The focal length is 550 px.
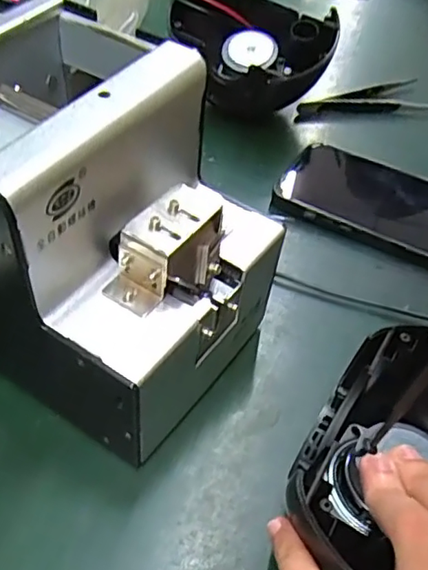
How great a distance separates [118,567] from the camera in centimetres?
23.8

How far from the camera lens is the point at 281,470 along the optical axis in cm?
27.9

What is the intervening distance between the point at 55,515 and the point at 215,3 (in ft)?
1.376

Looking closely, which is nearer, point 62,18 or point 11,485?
point 11,485

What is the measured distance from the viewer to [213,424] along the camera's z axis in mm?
297

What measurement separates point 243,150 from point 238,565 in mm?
337

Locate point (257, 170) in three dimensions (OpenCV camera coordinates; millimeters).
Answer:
(33, -86, 469)

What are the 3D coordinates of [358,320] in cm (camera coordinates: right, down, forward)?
(9.1, 2.5, 36.4)

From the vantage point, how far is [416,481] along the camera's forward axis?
209mm

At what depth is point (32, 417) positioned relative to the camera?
29.1cm

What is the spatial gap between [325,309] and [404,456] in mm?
154

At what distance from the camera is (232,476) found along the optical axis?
0.906ft

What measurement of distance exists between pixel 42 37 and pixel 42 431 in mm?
201

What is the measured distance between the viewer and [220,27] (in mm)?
497

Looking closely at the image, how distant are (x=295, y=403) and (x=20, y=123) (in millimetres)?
199

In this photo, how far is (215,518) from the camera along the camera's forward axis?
0.850 feet

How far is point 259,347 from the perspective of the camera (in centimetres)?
33.8

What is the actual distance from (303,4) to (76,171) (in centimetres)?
58.1

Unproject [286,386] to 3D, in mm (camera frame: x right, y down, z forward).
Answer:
(41, 60, 318)
